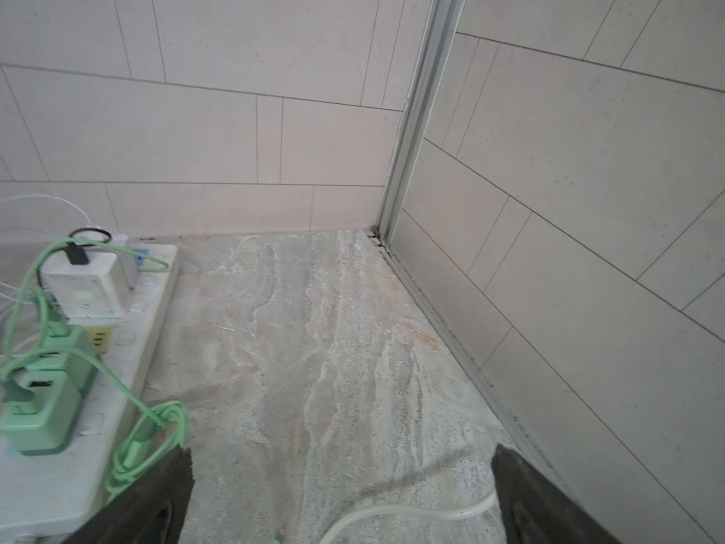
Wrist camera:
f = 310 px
Prompt: Which has the larger depth value, pixel (451, 196) or the green coil near (150, 438)?
Response: pixel (451, 196)

Prompt: Say the depth of pixel (319, 404). Use mm.
Response: about 314 millimetres

Prompt: Range to the long white power strip near (38, 490) (mm)?
Response: about 187 millimetres

Prompt: Is the white charger near (84, 287) less than 400 millimetres from the camera? Return a boolean.
Response: true

Prompt: From the camera's viewpoint, is pixel (142, 184) closer in than pixel (137, 295)? Return a boolean.
Response: false

Prompt: How far off is pixel (215, 344) from whoever took this picture (mm)?
Response: about 339 millimetres

Prompt: Pixel (245, 246) is how far from the camera (mm)?
Response: about 488 millimetres

